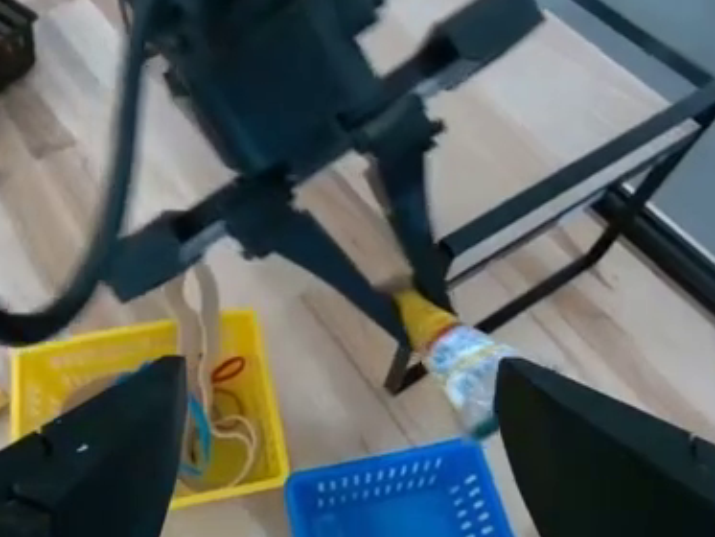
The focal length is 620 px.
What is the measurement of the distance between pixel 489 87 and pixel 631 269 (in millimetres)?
213

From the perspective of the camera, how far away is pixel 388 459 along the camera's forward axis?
35.2 centimetres

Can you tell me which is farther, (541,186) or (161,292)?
(161,292)

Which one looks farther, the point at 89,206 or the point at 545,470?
the point at 89,206

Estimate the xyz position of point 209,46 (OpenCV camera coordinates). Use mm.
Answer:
(-41, -61, 169)

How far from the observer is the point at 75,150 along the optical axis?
1.702 feet

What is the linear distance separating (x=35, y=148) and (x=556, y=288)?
1.470 ft

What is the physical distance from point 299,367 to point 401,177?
23.5 centimetres

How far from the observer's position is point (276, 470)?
0.349m

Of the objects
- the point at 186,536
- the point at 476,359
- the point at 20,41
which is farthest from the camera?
the point at 20,41

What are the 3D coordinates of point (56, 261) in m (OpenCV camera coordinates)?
(-0.233, -0.005, 0.459)

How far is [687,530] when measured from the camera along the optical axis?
0.067m

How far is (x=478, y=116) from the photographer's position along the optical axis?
1.219 ft

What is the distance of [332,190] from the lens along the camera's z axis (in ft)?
1.705

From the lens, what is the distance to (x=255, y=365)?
0.386m

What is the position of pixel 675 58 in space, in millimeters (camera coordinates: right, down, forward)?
(966, -643, 2032)

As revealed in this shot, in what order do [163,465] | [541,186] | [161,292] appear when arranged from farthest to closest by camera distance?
[161,292] → [541,186] → [163,465]

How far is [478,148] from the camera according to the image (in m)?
0.358

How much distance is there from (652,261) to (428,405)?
0.223 m

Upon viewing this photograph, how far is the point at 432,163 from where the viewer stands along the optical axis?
0.349m

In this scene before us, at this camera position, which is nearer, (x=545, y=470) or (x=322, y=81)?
(x=545, y=470)

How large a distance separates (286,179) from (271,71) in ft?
0.181
